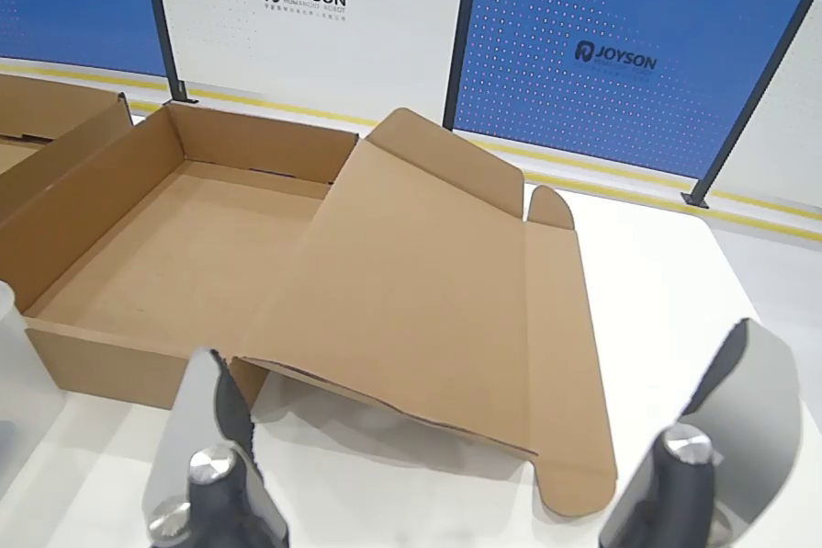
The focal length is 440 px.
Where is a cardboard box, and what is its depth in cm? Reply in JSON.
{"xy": [403, 285], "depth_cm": 35.3}
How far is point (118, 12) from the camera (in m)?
2.05
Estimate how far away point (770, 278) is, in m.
2.02
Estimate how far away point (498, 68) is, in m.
2.15
